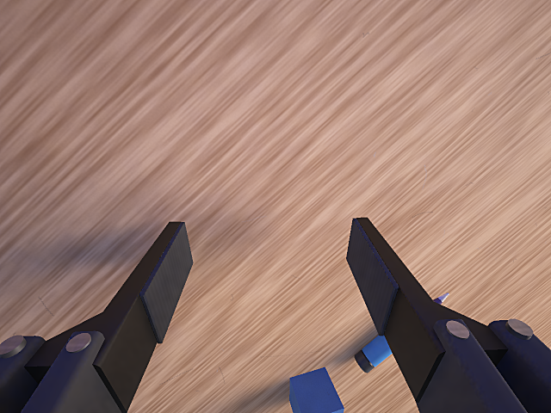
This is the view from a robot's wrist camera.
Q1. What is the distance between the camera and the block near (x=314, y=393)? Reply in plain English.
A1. Seen from the camera, the block near (x=314, y=393) lies at a depth of 174 mm.

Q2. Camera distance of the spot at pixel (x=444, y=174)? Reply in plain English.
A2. The spot at pixel (x=444, y=174) appears at a camera distance of 147 mm.

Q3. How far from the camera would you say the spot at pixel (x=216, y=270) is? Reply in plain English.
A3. The spot at pixel (x=216, y=270) has a depth from the camera of 130 mm.

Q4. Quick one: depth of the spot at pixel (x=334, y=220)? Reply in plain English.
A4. Seen from the camera, the spot at pixel (x=334, y=220) lies at a depth of 138 mm.

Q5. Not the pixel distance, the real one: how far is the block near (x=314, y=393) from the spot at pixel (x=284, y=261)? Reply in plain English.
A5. The distance separating the block near (x=314, y=393) and the spot at pixel (x=284, y=261) is roughly 109 mm.

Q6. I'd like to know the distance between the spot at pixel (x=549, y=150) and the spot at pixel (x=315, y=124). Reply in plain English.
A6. The estimated distance from the spot at pixel (x=315, y=124) to the spot at pixel (x=549, y=150) is 172 mm.

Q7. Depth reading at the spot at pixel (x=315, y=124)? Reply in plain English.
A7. The z-distance from the camera to the spot at pixel (x=315, y=124) is 114 mm.

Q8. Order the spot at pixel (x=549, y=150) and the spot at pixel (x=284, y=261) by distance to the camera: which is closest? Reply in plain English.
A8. From the camera's viewpoint, the closer of the spot at pixel (x=549, y=150) and the spot at pixel (x=284, y=261) is the spot at pixel (x=284, y=261).

